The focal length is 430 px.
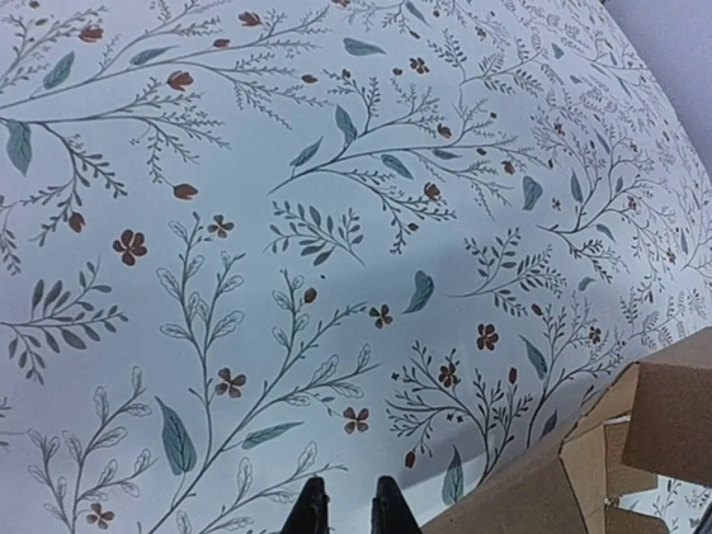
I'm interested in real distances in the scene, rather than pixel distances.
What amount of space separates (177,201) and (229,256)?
0.129ft

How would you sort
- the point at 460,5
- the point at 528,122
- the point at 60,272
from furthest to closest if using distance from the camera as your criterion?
the point at 460,5, the point at 528,122, the point at 60,272

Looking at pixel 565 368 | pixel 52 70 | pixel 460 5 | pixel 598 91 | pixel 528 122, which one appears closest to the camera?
pixel 52 70

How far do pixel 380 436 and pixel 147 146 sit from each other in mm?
190

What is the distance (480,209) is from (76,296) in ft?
0.78

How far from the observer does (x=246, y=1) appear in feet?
0.85

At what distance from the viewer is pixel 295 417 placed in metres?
0.19

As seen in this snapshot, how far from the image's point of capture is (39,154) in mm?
179

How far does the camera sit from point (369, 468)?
0.636 ft

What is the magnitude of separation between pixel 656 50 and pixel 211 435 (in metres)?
0.81

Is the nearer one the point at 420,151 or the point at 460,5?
the point at 420,151

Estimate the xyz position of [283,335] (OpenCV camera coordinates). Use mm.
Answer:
(-34, 32, 200)

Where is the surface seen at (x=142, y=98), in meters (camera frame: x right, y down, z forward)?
(-0.119, -0.095, 0.210)

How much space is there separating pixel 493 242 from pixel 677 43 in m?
0.61

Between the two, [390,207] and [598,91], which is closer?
[390,207]

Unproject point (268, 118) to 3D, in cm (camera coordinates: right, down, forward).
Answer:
(-5.0, -8.5, 23.4)

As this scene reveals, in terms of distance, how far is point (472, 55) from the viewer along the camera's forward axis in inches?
12.94

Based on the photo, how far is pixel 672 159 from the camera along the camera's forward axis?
440 millimetres

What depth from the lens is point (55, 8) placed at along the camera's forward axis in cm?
20.4

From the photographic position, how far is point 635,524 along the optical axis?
0.21m

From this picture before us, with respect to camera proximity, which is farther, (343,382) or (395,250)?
(395,250)

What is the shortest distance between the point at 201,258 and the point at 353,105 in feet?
0.45

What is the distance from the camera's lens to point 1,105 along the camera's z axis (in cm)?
17.6
